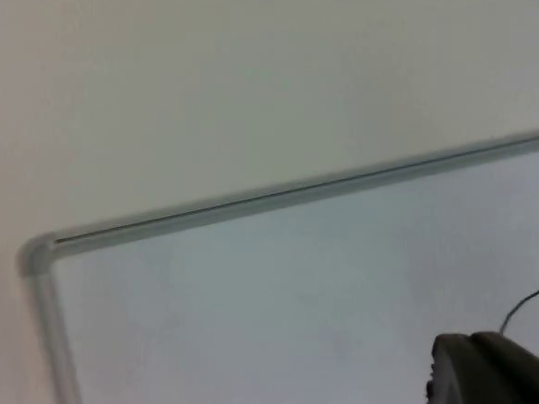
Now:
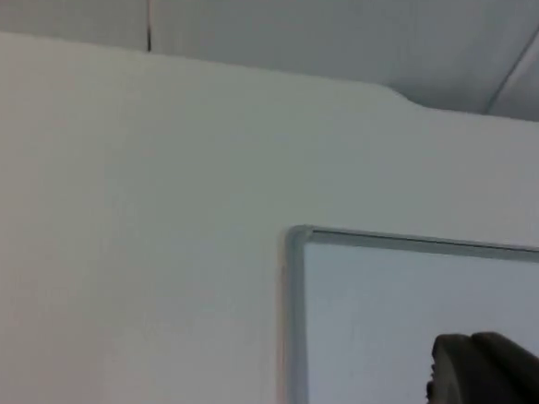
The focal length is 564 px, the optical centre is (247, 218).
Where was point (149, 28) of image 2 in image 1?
out of view
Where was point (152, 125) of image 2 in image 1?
out of view
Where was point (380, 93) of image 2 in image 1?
out of view
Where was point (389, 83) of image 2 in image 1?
out of view
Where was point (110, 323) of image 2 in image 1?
out of view
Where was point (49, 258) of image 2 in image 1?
out of view
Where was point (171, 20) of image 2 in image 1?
out of view
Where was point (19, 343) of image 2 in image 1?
out of view
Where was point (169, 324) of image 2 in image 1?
out of view
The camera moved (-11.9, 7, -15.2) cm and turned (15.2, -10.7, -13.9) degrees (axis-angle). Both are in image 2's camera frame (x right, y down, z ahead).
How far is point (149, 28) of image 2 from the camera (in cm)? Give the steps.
In image 1: out of view, so can't triangulate
Depth by eye: about 60.1 cm
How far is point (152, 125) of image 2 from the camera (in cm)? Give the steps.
In image 1: out of view, so can't triangulate
Depth by eye: about 57.2 cm
